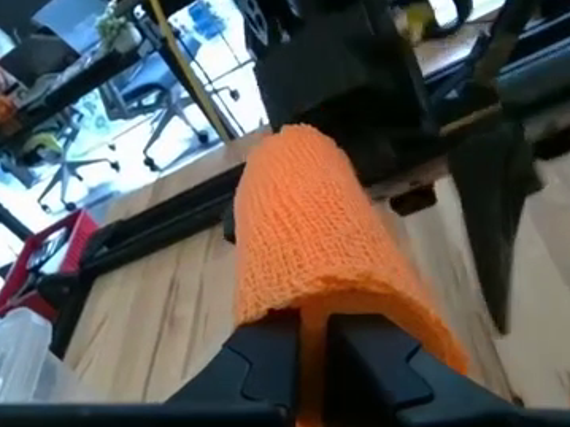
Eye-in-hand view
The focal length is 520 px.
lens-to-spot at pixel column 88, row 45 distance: 2005 millimetres
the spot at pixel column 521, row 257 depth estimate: 358 millimetres
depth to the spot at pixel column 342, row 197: 120 millimetres
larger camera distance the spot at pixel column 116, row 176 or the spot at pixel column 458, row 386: the spot at pixel column 116, row 176
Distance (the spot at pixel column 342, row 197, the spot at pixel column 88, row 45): 2155 millimetres
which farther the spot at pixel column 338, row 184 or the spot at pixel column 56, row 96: the spot at pixel column 56, row 96
